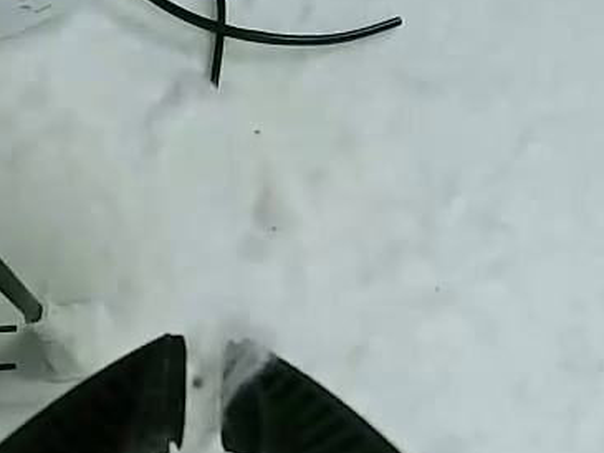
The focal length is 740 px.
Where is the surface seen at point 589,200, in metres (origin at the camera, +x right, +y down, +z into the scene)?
(0.100, -0.009, 0.273)

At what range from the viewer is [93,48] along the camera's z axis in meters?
0.28

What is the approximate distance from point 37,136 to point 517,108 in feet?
0.57

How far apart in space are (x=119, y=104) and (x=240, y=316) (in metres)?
0.09

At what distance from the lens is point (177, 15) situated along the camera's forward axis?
0.28 metres

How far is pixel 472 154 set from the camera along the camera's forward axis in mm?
276

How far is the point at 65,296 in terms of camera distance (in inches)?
9.70

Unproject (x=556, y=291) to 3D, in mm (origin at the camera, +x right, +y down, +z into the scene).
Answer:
(86, 22, 261)

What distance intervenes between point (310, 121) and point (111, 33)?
8.3cm

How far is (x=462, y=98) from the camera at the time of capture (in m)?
0.28

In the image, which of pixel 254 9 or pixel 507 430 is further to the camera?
pixel 254 9

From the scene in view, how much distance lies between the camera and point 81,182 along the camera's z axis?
261mm

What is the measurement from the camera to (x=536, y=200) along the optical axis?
0.27 meters

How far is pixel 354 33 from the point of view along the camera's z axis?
285mm

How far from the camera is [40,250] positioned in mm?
251

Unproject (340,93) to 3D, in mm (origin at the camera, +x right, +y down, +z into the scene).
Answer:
(14, -49, 280)

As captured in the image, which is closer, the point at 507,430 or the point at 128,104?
the point at 507,430

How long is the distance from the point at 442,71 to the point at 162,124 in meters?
0.10

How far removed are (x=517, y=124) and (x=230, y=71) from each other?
106mm

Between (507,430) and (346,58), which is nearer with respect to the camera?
(507,430)

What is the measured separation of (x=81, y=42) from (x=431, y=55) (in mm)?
131
